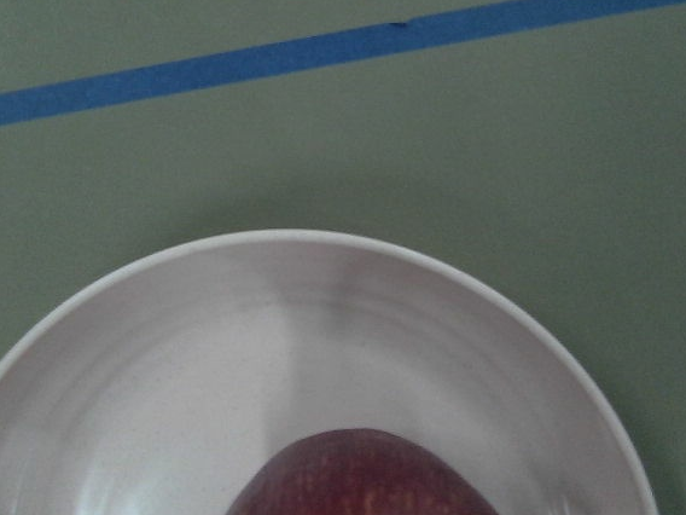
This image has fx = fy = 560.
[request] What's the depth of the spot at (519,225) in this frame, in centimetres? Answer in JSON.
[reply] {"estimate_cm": 17.7}
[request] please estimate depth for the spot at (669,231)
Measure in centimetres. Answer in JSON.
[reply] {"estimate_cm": 17.7}
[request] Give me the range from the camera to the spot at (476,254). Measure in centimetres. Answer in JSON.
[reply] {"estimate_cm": 17.6}
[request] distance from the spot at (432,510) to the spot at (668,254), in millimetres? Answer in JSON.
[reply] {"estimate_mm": 108}
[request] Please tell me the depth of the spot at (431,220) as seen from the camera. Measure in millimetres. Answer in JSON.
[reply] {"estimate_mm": 176}
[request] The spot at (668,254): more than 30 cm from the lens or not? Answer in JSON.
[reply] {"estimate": false}
